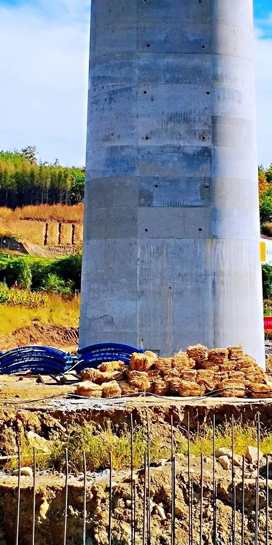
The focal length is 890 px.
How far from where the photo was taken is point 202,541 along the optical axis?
10749mm

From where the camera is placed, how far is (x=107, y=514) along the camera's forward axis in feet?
36.6

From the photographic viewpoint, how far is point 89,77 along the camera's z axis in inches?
825

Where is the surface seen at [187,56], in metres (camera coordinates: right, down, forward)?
(1.15, -4.86, 20.08)

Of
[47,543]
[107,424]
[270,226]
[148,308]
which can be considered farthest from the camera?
[270,226]

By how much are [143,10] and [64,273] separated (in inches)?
1156

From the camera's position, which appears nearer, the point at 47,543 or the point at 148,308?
the point at 47,543

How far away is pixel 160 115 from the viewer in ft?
65.5

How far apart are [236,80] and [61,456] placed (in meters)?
11.0

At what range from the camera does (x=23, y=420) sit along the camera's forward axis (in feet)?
43.0

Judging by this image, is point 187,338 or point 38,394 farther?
point 187,338

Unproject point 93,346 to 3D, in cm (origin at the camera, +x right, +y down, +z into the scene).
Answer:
(-84, 150, 1799)

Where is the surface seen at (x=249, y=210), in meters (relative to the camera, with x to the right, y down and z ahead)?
(2.60, -1.41, 20.37)

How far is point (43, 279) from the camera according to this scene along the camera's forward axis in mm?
47256

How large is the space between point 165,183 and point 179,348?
369cm

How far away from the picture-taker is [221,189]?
19932 millimetres

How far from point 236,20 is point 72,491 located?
12786 mm

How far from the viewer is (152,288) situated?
1980cm

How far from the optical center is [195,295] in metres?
19.9

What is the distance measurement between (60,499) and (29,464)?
51.1 inches

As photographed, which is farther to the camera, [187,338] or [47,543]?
[187,338]

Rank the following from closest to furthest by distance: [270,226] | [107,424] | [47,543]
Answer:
[47,543] < [107,424] < [270,226]

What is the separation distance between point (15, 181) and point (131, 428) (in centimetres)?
6709
